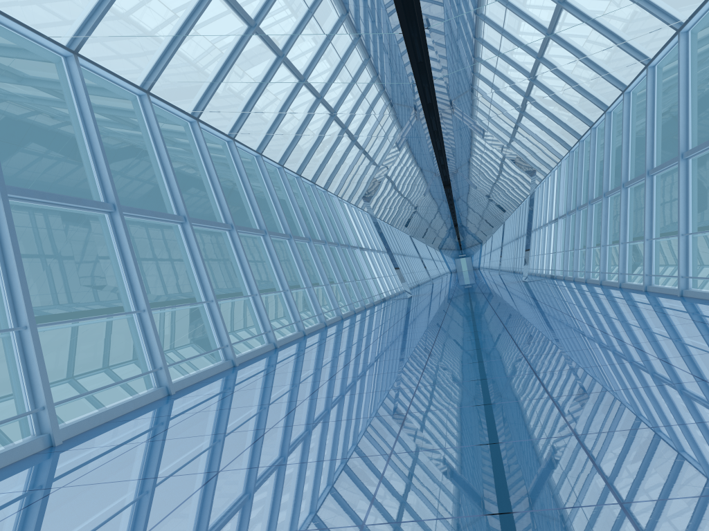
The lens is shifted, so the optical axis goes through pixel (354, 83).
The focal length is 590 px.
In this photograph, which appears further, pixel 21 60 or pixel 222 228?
pixel 21 60

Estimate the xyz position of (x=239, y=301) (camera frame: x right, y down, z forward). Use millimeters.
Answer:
(-5432, 10321, 27623)

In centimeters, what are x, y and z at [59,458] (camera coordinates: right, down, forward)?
(-215, 275, 428)

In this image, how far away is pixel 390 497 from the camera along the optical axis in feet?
8.65

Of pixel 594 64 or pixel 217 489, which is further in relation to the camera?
pixel 594 64

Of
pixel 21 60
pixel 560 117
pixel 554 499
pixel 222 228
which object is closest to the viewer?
pixel 554 499

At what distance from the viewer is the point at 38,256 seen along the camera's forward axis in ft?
131

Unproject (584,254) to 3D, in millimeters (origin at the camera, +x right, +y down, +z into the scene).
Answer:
(11376, 8522, 29054)

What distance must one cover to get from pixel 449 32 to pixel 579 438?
15.4 feet

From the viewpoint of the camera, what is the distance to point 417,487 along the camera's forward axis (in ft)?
8.89

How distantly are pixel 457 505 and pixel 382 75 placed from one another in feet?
20.4

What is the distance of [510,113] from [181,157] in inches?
1102

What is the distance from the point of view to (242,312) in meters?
27.3

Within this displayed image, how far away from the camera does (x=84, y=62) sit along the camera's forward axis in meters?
8.50

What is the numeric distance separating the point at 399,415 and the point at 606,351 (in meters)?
2.47

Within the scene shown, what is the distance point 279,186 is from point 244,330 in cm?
795

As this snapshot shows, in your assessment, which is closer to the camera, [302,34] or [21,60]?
[302,34]

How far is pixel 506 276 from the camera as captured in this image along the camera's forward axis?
35069mm

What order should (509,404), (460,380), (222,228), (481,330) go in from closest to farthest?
(509,404) < (460,380) < (481,330) < (222,228)

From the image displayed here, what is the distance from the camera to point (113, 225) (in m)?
7.37

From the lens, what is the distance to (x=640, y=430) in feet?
10.1

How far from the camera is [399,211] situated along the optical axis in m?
30.9

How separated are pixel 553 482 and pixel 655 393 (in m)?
1.64
